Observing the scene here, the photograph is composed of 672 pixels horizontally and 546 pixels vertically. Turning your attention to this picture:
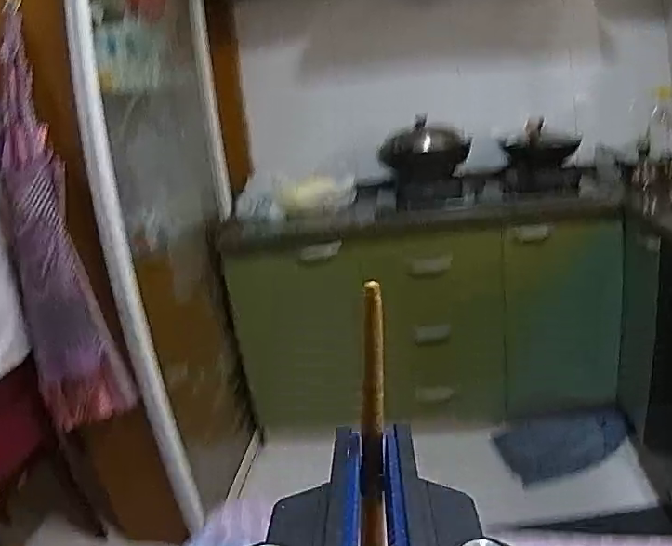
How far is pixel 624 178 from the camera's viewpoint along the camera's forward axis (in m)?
1.806

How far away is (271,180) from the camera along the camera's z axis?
6.505 feet

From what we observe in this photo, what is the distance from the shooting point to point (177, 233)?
5.163 feet

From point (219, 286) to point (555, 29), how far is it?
157.9 centimetres

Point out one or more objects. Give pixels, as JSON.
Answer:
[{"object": "brown chopstick", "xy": [372, 366]}]

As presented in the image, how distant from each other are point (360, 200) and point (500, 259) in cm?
54.9

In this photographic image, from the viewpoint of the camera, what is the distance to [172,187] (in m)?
1.568

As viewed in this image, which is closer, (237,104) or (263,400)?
(263,400)

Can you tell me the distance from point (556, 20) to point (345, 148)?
980 millimetres

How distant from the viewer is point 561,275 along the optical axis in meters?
1.687

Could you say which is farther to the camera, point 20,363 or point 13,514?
point 13,514

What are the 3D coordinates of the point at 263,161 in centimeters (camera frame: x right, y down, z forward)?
(-28.8, -44.3, 223.7)

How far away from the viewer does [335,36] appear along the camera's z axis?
6.820 ft

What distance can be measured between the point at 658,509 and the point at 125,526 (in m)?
1.595

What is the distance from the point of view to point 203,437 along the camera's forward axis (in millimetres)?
1573

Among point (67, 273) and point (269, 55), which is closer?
point (67, 273)

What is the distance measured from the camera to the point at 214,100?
1.902m

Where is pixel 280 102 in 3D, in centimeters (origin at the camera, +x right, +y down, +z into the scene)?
(-22.1, -66.6, 217.2)
